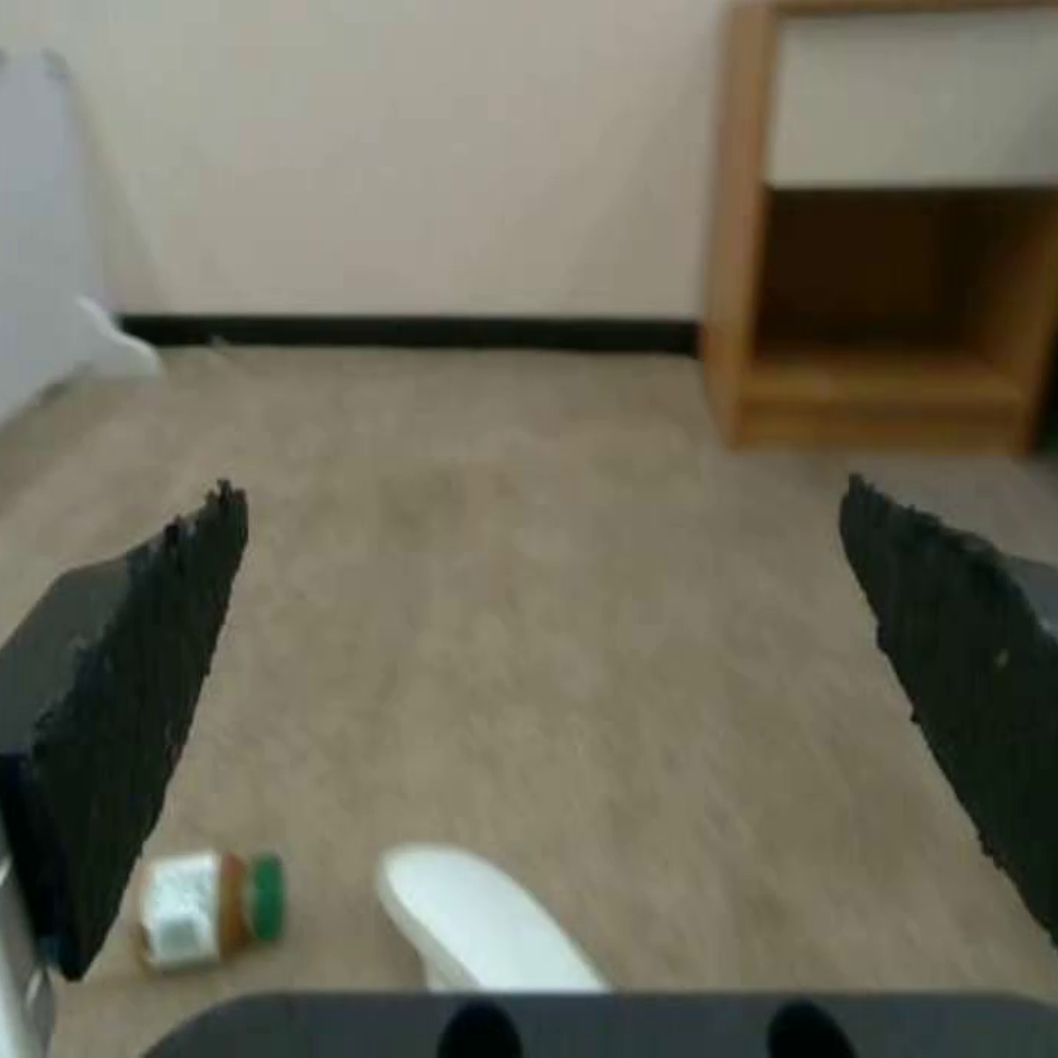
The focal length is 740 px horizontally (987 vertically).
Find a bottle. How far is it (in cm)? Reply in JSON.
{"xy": [211, 909], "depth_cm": 49.1}
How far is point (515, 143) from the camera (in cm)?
122.0
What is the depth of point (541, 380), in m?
1.24
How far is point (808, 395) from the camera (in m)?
1.01
